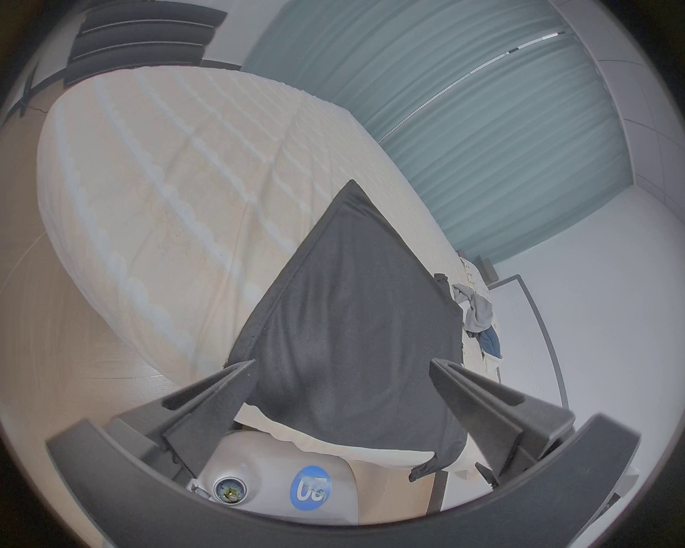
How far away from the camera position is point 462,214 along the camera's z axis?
149.9 centimetres

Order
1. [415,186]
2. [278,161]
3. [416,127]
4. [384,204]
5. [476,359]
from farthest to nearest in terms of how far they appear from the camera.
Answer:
[415,186], [416,127], [476,359], [384,204], [278,161]

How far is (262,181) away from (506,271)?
2274 mm

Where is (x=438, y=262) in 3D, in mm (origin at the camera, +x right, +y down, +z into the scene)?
(422, -49, 742)

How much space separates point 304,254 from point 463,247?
203.8 centimetres

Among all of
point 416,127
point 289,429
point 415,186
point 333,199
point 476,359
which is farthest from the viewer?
point 415,186

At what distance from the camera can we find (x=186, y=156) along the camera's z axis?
149mm

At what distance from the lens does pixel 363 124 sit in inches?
50.10

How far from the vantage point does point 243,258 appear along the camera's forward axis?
16.6 cm

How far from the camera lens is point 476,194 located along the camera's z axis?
133.9 cm

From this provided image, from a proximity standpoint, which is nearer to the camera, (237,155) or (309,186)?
(237,155)

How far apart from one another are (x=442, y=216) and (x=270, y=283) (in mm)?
1828

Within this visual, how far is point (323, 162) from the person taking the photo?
1.210 ft

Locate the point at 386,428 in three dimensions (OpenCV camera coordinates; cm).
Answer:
(6.1, 20.7, 19.7)

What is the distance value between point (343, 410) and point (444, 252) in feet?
3.327

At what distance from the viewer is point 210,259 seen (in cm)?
14.3

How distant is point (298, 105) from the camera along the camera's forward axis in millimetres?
451

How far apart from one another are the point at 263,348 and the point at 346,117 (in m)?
1.225

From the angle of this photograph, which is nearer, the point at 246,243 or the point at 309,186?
the point at 246,243

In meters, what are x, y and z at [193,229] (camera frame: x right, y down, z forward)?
(-0.134, -0.040, 0.138)

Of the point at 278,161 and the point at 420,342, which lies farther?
the point at 420,342

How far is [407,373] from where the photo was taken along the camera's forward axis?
26.6 centimetres

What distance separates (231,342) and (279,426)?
9.3cm
